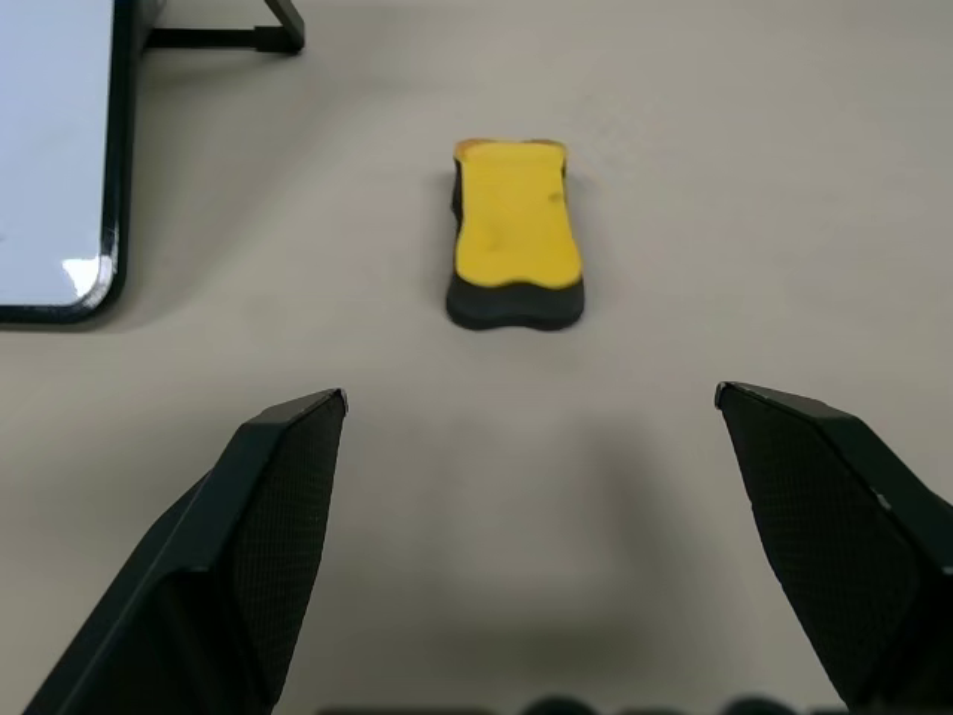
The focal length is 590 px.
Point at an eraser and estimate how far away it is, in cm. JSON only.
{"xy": [512, 236], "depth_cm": 16.8}
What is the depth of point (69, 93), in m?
0.157
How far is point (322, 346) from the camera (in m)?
0.162
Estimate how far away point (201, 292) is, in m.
0.171
